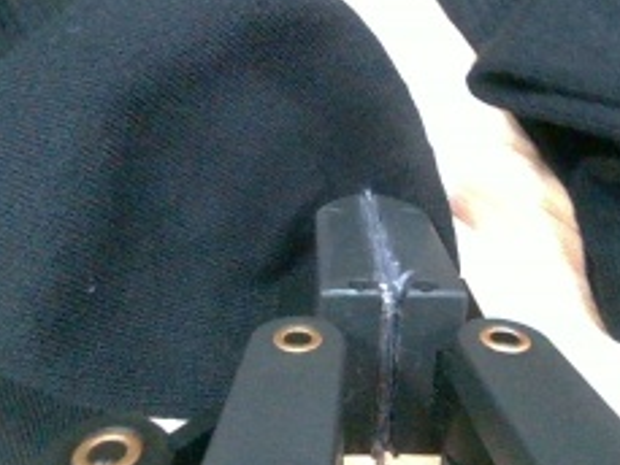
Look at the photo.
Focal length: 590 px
> Tell me if pixel column 17, row 333 is nearer to the camera than 4cm.
No
> Where along the depth axis is pixel column 418, row 68, counting from the camera in centimetres? Leave out the unit.
13.3
> Can you measure pixel column 615, row 333 to pixel column 504, row 296 in centimetres? Leave out the unit.
2.0
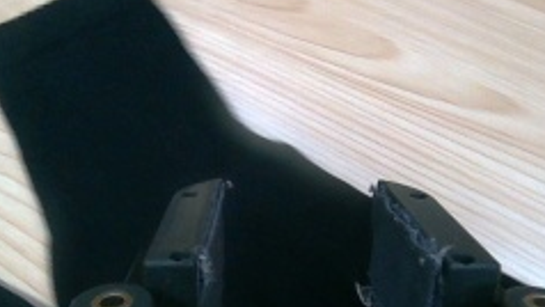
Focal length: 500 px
> Tell me if pixel column 207, row 120 is nearer to the camera than 30cm.
Yes
> Where along the depth axis is pixel column 390, row 83, counting from the camera in centimetres? Leave out the unit.
19.3
> Can you measure pixel column 207, row 120 to pixel column 266, row 264 in centimetres? Leave out the unit.
6.0
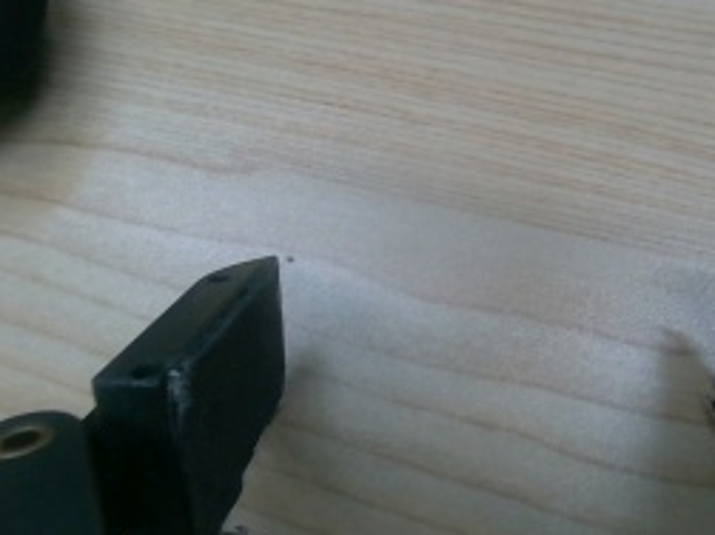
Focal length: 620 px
> Tell me if pixel column 630, row 234 is nearer to the camera than 7cm.
No
> Where along the depth axis is pixel column 462, row 291, counting from the camera in centimetres? Leave out the unit.
10.9
> Can you measure pixel column 146, row 149 to pixel column 203, row 69 in centimetres? Leave out the unit.
2.3
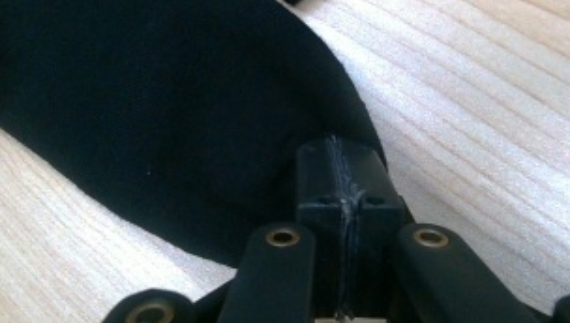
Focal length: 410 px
> Tell me if pixel column 492, row 23 is nearer to the camera than 5.2cm.
No
> Where along the depth axis is pixel column 124, row 237, counting from the camera in centimetres? Leave out the unit.
12.2
> Can you measure pixel column 55, row 168 to pixel column 117, row 282 in centimetres? Leave out the unit.
4.0
